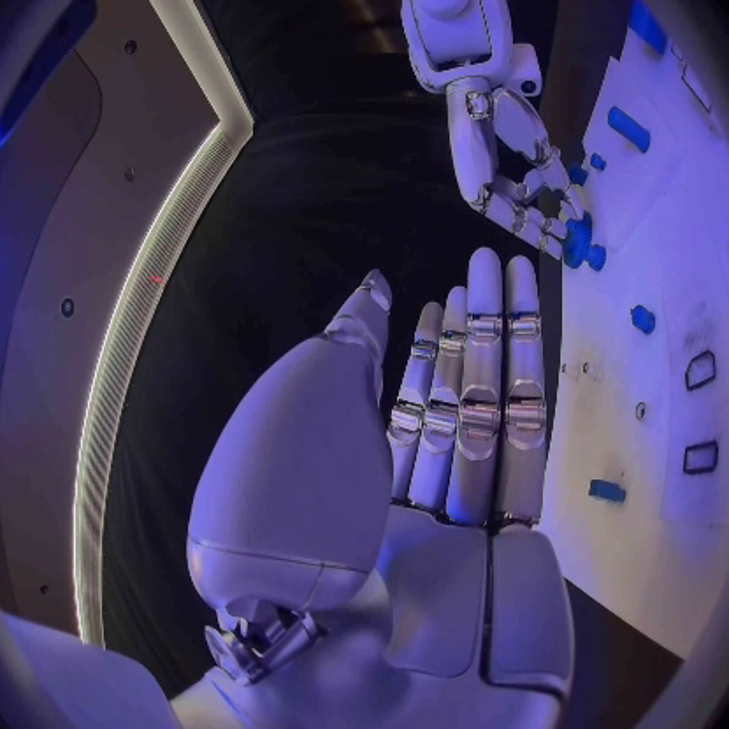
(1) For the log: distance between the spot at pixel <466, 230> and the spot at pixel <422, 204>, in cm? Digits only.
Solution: 15.4
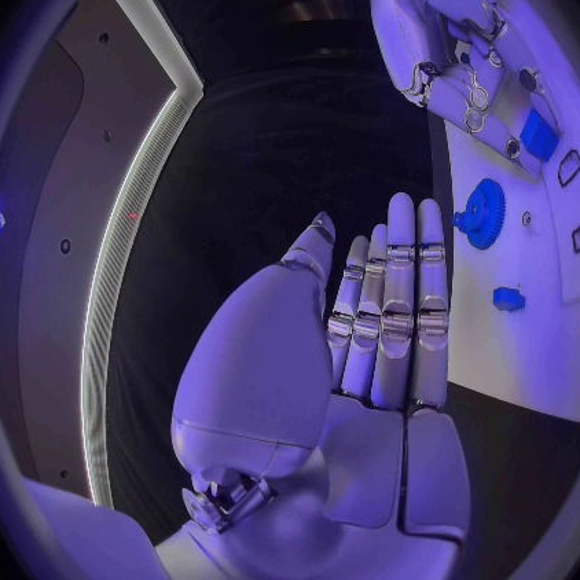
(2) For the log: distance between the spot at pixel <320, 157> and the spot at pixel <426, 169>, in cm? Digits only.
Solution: 38.8
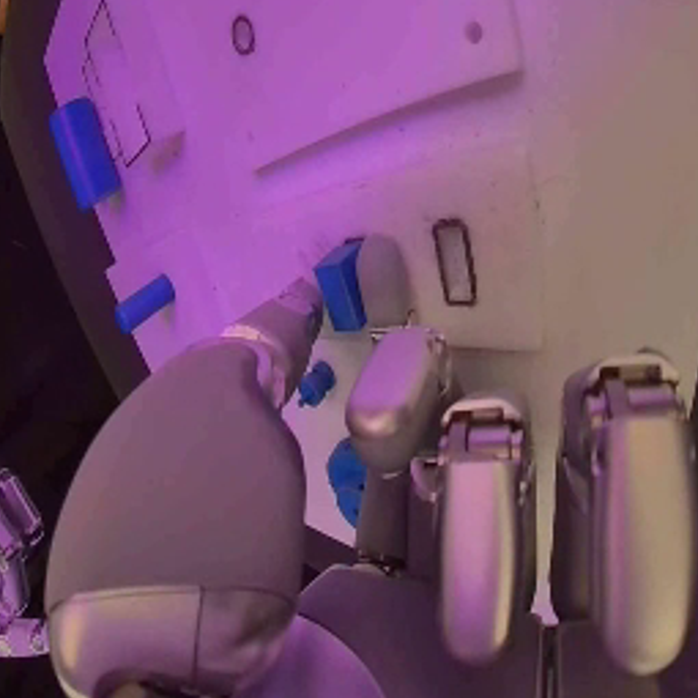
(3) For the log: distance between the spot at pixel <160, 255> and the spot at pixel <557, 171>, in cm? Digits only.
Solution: 23.1
